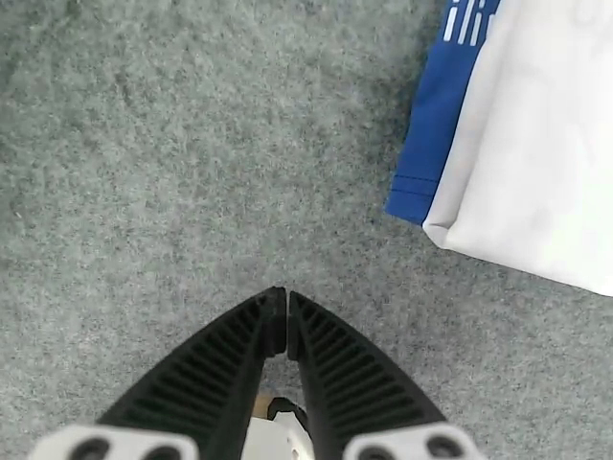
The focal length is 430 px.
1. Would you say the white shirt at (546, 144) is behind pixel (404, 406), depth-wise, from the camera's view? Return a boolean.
true
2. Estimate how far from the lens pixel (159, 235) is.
22.2cm
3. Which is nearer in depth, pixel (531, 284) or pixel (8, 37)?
pixel (8, 37)
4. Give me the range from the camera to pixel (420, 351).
24.4cm
